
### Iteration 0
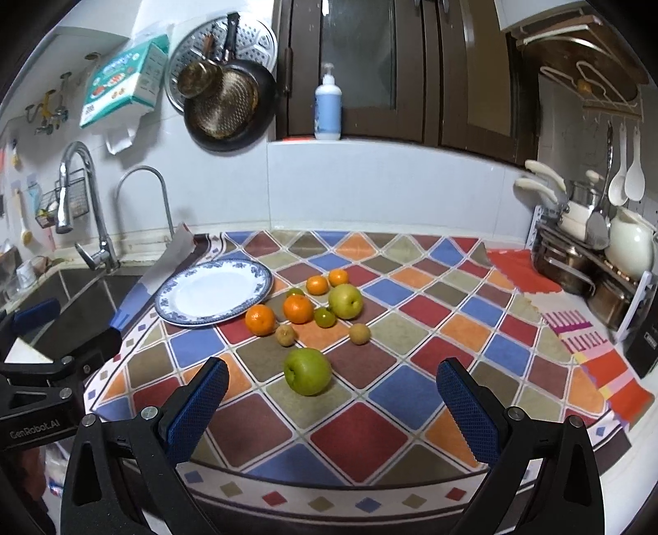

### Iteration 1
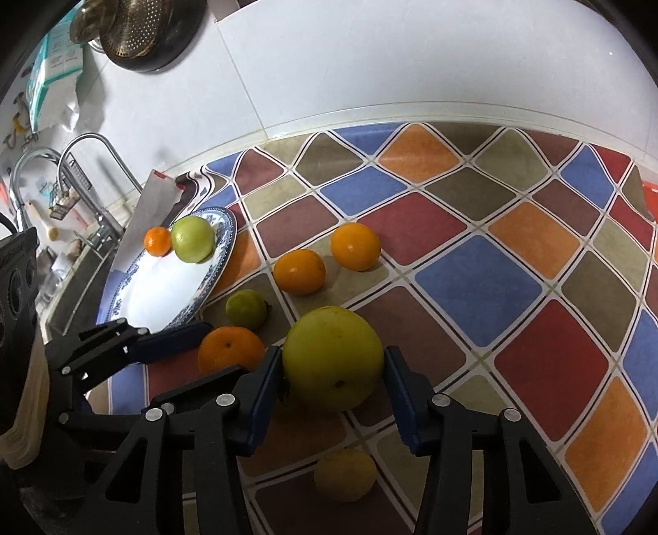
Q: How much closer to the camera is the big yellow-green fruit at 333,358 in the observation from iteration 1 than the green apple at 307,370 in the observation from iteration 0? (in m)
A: 0.132
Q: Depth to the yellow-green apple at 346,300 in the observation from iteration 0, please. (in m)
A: 0.339
